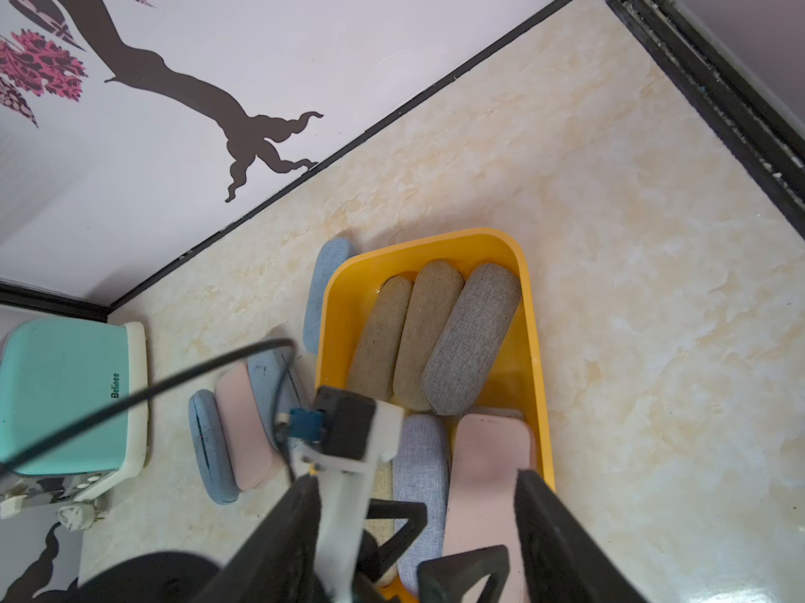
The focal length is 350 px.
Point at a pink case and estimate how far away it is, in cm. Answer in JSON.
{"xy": [255, 461], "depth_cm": 46.6}
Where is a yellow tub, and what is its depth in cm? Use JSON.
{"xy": [472, 247], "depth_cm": 39.6}
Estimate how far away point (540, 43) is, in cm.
50.4
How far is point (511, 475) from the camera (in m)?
0.30
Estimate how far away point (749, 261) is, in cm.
32.9
